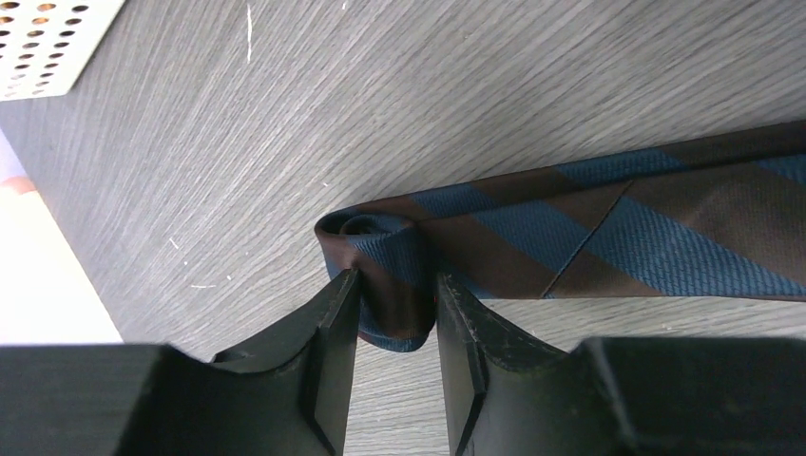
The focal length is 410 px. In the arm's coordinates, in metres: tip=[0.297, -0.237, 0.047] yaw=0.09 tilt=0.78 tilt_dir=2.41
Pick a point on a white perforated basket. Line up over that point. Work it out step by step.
White perforated basket: at (51, 30)
Spot straight below the gripper: (394, 279)
Error right in the picture ≈ -0.237 m
Error up in the picture ≈ 0.098 m
Picture right, in the arm's axes = (cos(yaw), sin(yaw)) = (cos(0.09), sin(0.09)) = (0.996, 0.090)
Picture up, in the arm's axes = (-sin(yaw), cos(yaw)) = (-0.090, 0.996)
Move = error right × picture right + error up × picture up = -0.237 × (0.996, 0.090) + 0.098 × (-0.090, 0.996) = (-0.245, 0.076) m
Target = tip + move = (0.297, -0.237) + (-0.245, 0.076) = (0.052, -0.161) m
Distance to move = √((-0.245)² + 0.076²) = 0.257 m
Lined up to begin with (within 0.02 m)? 0.257 ≥ 0.02, so no
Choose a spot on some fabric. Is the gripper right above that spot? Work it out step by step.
Fabric: at (667, 220)
Spot straight below the gripper: (394, 279)
Error right in the picture ≈ 0.079 m
Error up in the picture ≈ 0.031 m
Picture right, in the arm's axes = (cos(yaw), sin(yaw)) = (cos(0.09), sin(0.09)) = (0.996, 0.090)
Picture up, in the arm's axes = (-sin(yaw), cos(yaw)) = (-0.090, 0.996)
Move = error right × picture right + error up × picture up = 0.079 × (0.996, 0.090) + 0.031 × (-0.090, 0.996) = (0.076, 0.038) m
Target = tip + move = (0.297, -0.237) + (0.076, 0.038) = (0.373, -0.199) m
Distance to move = √(0.076² + 0.038²) = 0.085 m
Lined up (within 0.02 m)? 0.085 ≥ 0.02, so no
